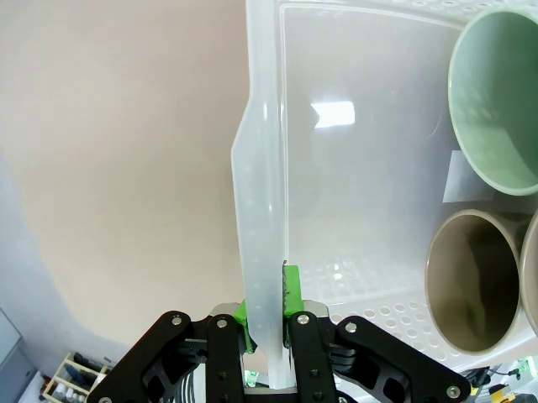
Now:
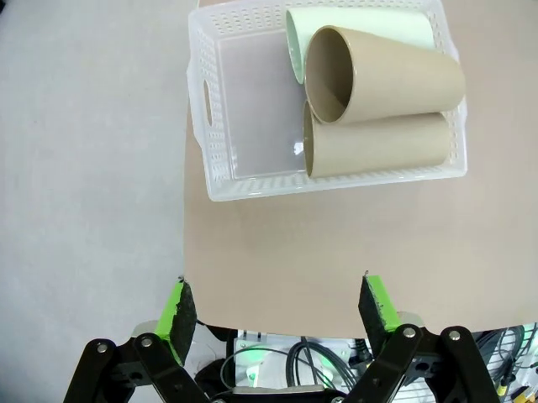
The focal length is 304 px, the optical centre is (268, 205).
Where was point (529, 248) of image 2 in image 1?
hidden
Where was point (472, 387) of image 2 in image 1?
on the gripper
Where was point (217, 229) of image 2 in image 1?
[60, 259]
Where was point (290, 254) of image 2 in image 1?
[126, 289]
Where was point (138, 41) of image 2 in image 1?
out of view
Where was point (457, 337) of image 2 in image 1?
on the gripper
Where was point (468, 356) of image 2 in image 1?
on the gripper
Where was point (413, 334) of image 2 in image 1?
on the gripper
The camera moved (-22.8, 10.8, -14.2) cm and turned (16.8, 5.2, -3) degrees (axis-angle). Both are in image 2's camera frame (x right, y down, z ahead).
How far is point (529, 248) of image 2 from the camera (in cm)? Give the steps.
In image 1: hidden, so can't triangulate
Depth ~ 37.4 cm
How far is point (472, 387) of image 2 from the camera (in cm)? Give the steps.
In image 1: it moves with the camera, so can't triangulate
Depth ~ 6.5 cm
